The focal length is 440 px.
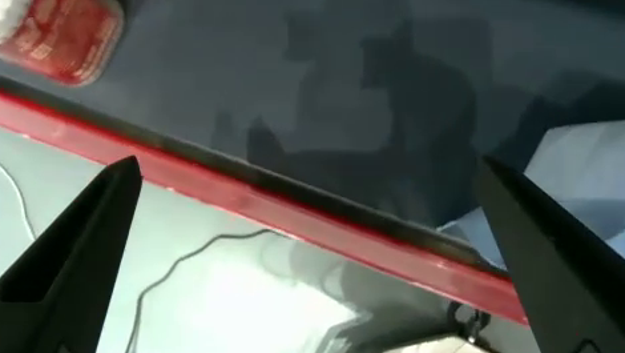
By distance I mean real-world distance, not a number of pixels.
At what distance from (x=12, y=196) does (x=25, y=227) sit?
7.8 centimetres

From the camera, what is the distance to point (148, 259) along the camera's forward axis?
1044 millimetres

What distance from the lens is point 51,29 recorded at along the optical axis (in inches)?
6.98

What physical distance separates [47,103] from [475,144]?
22.7cm

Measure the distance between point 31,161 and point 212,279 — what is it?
0.504m

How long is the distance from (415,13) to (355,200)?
9.9 cm

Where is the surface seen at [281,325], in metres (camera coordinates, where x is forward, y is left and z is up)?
(1.051, 0.076, -0.362)

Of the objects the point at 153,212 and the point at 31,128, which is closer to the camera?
the point at 31,128

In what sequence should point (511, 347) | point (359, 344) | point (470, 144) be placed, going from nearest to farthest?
point (470, 144) < point (511, 347) < point (359, 344)

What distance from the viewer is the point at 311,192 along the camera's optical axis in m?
0.223

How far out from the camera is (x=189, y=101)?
8.81 inches

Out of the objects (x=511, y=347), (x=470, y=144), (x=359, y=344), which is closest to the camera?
(x=470, y=144)

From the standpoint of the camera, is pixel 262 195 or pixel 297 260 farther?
pixel 297 260

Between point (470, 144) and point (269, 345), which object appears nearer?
point (470, 144)

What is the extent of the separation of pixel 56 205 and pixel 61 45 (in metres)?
0.939

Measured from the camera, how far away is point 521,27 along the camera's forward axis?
0.227m

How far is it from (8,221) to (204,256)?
1.552ft

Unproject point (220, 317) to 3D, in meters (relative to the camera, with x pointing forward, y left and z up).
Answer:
(1.059, 0.228, -0.349)

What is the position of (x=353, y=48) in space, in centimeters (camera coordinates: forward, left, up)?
(22.6, -2.0, 6.5)

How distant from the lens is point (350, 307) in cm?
104.8

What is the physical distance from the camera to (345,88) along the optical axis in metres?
0.224

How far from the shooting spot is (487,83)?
22.5 cm

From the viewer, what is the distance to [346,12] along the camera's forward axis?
0.745 ft
